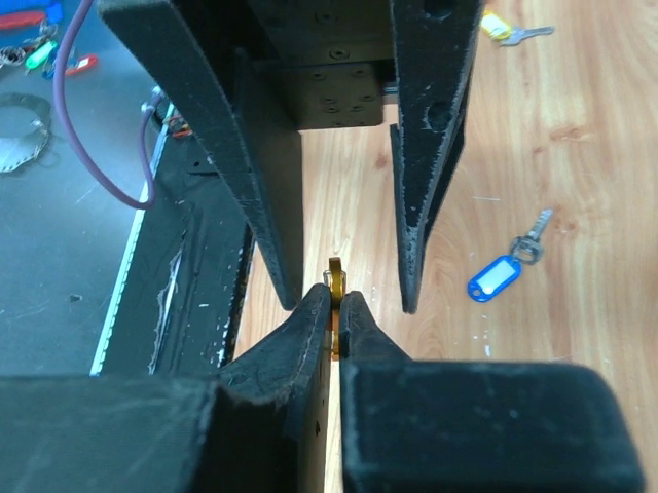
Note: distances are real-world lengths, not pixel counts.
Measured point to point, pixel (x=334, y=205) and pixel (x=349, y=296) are 28.6 cm apart.
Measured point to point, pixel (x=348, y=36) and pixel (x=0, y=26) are 76.0 cm apart.
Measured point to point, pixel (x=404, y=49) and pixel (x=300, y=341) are 7.3 cm apart.
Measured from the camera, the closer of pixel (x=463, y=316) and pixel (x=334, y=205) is pixel (x=463, y=316).
